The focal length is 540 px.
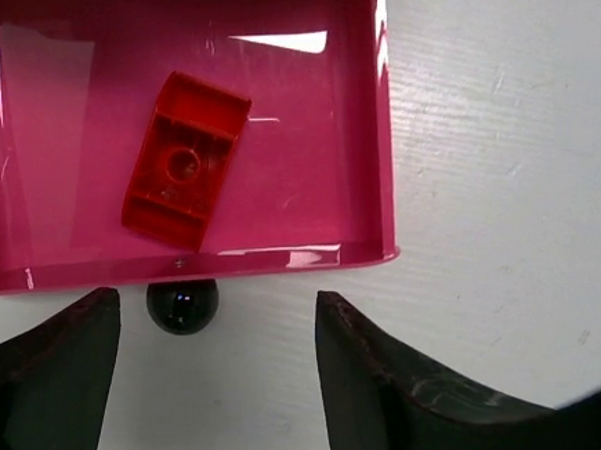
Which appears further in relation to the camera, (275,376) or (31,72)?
(275,376)

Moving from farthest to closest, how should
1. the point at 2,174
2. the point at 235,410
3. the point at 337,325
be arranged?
1. the point at 235,410
2. the point at 2,174
3. the point at 337,325

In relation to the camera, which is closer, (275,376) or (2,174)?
(2,174)

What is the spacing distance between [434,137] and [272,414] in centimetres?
14.7

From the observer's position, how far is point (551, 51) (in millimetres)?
255

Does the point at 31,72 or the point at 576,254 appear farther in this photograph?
the point at 576,254

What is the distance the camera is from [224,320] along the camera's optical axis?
0.248 metres

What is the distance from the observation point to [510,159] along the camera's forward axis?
25.6cm

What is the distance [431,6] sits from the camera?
9.77 inches

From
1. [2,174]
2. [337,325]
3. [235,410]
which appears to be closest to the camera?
[337,325]

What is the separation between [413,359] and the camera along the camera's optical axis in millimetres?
97

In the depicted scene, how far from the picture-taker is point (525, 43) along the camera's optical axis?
0.831 feet

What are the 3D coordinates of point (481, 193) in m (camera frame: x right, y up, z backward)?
(0.081, 0.014, -0.256)

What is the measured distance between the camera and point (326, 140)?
0.240 meters

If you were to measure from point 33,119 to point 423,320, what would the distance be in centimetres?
19.7

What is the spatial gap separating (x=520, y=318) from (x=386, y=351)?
184 mm

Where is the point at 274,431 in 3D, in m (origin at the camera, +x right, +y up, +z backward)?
(-0.013, -0.098, -0.254)

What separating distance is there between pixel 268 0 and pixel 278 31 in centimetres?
1.3

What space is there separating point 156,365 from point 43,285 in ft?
0.222

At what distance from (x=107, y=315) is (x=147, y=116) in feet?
0.400

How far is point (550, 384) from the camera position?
10.43 inches

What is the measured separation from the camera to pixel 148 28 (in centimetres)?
22.6

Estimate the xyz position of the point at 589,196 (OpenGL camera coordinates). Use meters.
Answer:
(0.129, 0.013, -0.261)
